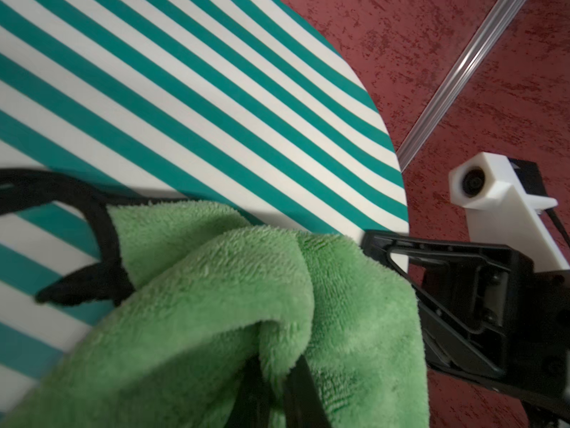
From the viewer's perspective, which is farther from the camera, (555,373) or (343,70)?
(343,70)

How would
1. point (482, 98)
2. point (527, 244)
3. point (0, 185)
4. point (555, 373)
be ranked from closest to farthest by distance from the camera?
point (0, 185) < point (555, 373) < point (527, 244) < point (482, 98)

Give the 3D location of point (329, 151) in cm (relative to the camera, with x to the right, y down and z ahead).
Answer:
(2.7, -3.6, 14.6)

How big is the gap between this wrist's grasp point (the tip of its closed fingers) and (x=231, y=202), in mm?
62

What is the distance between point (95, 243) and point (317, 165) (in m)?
0.11

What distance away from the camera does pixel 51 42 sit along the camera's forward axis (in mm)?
99

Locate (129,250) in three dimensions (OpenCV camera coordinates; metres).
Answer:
(-0.054, 0.012, 0.082)

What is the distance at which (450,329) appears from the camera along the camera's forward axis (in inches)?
4.85

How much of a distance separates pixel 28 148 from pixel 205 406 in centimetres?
10.8

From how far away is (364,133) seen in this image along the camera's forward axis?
0.16m

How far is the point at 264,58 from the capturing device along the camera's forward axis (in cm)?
14.3

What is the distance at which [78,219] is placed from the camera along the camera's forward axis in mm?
86

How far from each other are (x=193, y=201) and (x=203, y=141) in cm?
3.3

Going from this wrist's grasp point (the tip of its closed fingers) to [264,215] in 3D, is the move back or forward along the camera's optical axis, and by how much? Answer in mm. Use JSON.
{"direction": "forward", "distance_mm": 25}

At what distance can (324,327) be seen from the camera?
0.08 meters

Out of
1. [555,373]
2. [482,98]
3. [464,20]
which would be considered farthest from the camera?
[482,98]

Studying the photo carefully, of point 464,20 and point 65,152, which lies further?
point 464,20

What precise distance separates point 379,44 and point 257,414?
0.56 meters

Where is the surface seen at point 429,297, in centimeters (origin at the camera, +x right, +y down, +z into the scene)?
(7.6, 4.1, 12.9)

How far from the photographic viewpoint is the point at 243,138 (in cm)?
12.5

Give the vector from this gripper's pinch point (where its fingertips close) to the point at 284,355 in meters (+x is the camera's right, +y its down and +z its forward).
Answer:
(0.003, -0.011, -0.025)

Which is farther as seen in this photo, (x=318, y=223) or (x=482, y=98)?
(x=482, y=98)

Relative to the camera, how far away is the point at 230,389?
3.01 inches

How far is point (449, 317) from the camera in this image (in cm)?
12.5

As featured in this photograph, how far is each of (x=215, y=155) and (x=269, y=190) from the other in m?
0.03

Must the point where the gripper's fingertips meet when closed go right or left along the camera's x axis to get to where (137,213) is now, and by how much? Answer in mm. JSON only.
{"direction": "left", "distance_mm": 51}

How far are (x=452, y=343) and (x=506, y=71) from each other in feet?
2.17
